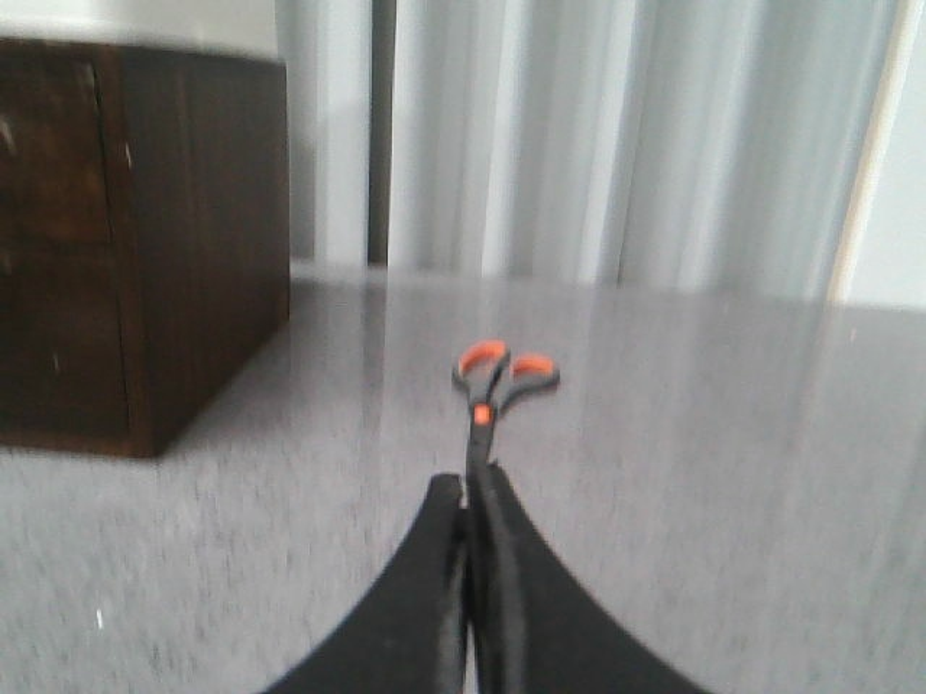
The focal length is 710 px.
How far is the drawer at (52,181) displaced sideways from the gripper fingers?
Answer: 197 mm left
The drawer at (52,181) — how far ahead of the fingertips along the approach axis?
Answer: 244 mm
